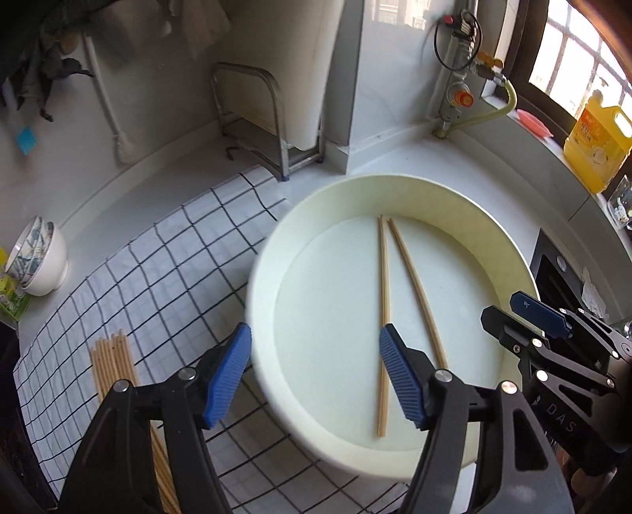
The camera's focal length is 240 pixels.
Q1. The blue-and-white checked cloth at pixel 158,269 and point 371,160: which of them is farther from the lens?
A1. Point 371,160.

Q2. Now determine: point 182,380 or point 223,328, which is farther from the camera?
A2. Point 223,328.

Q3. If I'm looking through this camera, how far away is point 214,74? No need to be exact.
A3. 30 centimeters.

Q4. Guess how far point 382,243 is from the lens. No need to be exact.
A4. 26 centimeters.

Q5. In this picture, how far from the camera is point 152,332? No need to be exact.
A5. 23 centimeters.

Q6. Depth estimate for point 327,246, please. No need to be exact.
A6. 26 centimeters.

